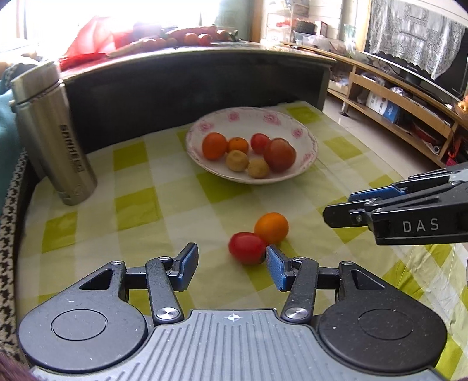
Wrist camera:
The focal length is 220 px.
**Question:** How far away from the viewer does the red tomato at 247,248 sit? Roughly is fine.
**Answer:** 7 inches

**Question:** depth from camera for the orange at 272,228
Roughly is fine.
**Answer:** 8 inches

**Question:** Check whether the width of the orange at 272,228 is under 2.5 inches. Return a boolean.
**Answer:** true

